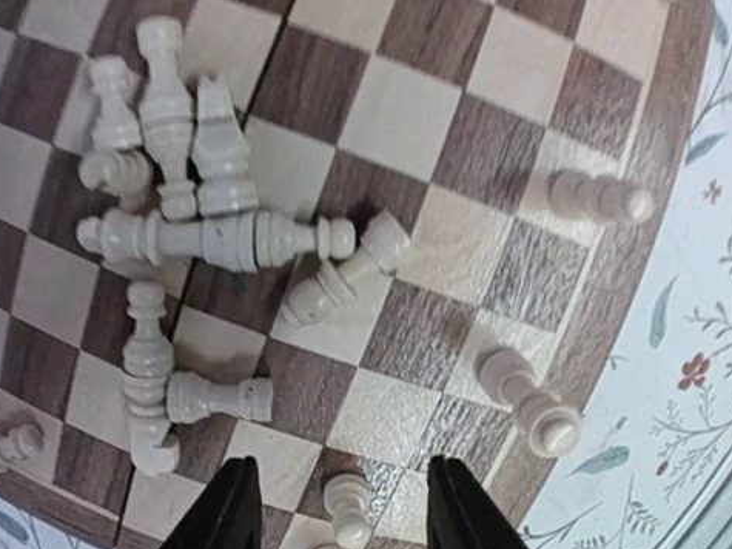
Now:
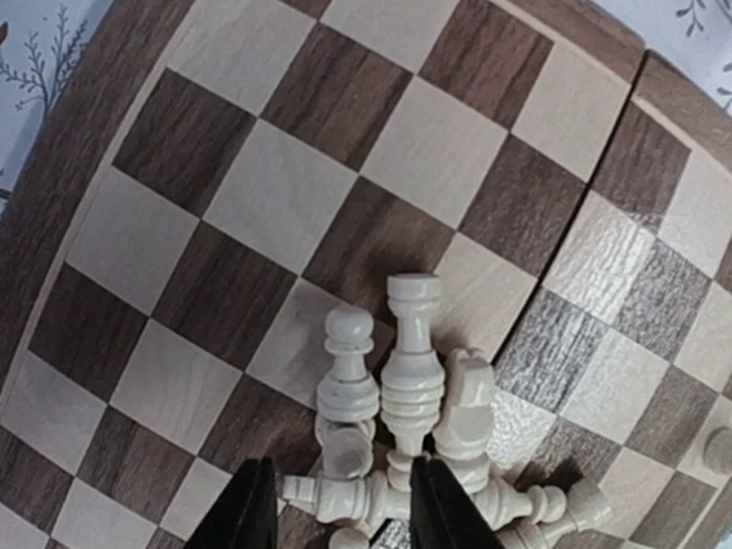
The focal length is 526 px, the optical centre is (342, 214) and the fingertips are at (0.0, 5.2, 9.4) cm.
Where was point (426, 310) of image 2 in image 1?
[167, 47]
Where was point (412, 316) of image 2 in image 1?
[156, 54]
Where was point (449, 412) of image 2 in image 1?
[198, 132]
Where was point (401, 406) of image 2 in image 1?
[152, 129]
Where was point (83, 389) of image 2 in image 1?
out of view
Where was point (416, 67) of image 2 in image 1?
out of view
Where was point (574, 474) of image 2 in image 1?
[371, 208]
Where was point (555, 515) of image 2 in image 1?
[345, 249]
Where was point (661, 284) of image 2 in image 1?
[427, 11]
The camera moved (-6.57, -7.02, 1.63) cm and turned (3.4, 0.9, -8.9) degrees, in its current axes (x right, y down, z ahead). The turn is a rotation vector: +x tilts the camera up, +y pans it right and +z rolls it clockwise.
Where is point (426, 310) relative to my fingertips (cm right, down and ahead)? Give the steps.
Same point in image 1: (167, 47)
Lens distortion: noticeable, but triangulation still works here
Corrected for the turn = (167, 47) rotated by (-3.4, -0.9, 8.9) degrees = (186, 55)
Parallax in y = 55 - 310 = -255 px
Pixels from centre = 55 - 214 = -159 px
Depth = (focal length * move down - pixels from centre * move ahead) / parallax = (526 * (-7.02) - (-159) * 1.63) / (-255) = (-3692.52 - (-259.17)) / (-255) = -3433.35 / (-255) = 13.5 cm
Right of the camera = (x - centre x) * depth / focal length = (426 - 342) * 13.5 / 526 = 2.2 cm
Down from the camera = (y - centre y) * depth / focal length = (310 - 214) * 13.5 / 526 = 2.5 cm
Offset = (right, down, depth) - fingertips = (2.2, 2.5, 13.5) - (0.0, 5.2, 9.4) = (2.2, -2.7, 4.1) cm
Between the fingers? no
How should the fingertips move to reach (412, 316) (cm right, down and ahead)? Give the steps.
Same point in image 1: (156, 54)
Lens distortion: noticeable, but triangulation still works here
Corrected for the turn = (156, 54) rotated by (-3.4, -0.9, 8.9) degrees = (174, 60)
Parallax in y = 60 - 316 = -256 px
Pixels from centre = 60 - 214 = -154 px
Depth = (focal length * move down - pixels from centre * move ahead) / parallax = (526 * (-7.02) - (-154) * 1.63) / (-256) = (-3692.52 - (-251.02)) / (-256) = -3441.5 / (-256) = 13.4 cm
Right of the camera = (x - centre x) * depth / focal length = (412 - 342) * 13.4 / 526 = 1.8 cm
Down from the camera = (y - centre y) * depth / focal length = (316 - 214) * 13.4 / 526 = 2.6 cm
Offset = (right, down, depth) - fingertips = (1.8, 2.6, 13.4) - (0.0, 5.2, 9.4) = (1.8, -2.6, 4.0) cm
Between the fingers? no
